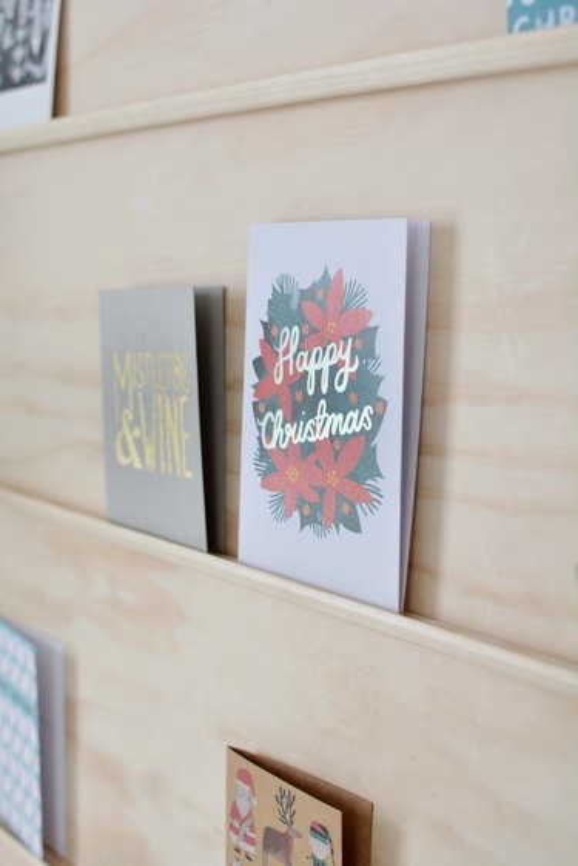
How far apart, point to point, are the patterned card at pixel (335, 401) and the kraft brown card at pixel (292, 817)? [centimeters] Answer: Estimated: 21.1 centimetres.
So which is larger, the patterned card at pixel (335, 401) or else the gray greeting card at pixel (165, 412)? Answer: The patterned card.
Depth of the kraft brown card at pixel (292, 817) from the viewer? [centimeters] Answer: The kraft brown card at pixel (292, 817) sits about 67.2 centimetres away.
